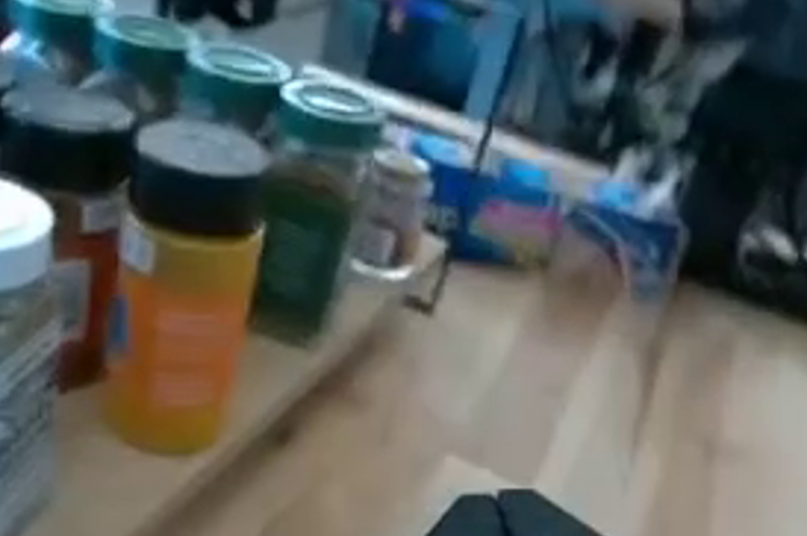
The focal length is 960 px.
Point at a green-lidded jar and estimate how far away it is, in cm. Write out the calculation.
Location: (237, 78)
Opposite edges: (187, 71), (278, 99)
Apparent span = √((278 - 187)² + (99 - 71)²) = 95 px
Real span ≈ 3.7 cm
Depth = focal length × real span / apparent span = 960 × 3.7 / 95 = 37.4 cm
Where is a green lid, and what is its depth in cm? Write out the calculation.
Location: (328, 113)
Opposite edges: (281, 107), (380, 123)
Apparent span = √((380 - 281)² + (123 - 107)²) = 100 px
Real span ≈ 4.0 cm
Depth = focal length × real span / apparent span = 960 × 4.0 / 100 = 38.4 cm
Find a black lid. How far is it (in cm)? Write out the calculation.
Location: (198, 157)
Opposite edges: (136, 171), (261, 186)
Apparent span = √((261 - 136)² + (186 - 171)²) = 126 px
Real span ≈ 3.8 cm
Depth = focal length × real span / apparent span = 960 × 3.8 / 126 = 29.0 cm
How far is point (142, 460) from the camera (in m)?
0.34
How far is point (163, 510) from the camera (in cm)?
33.1
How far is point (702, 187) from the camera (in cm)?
69.5
